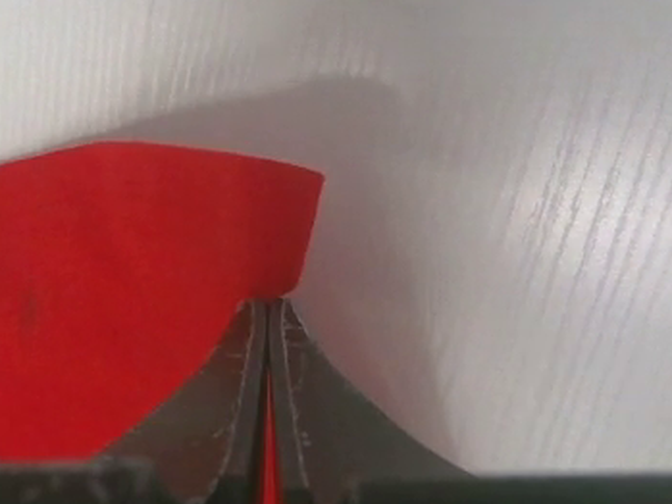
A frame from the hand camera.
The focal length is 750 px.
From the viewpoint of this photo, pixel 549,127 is 7.0 inches away.
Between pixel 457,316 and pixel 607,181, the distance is 1.9 inches.
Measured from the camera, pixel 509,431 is 8.0 inches away.
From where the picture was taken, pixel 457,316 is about 7.7 inches away.
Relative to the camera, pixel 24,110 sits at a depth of 8.0 inches.
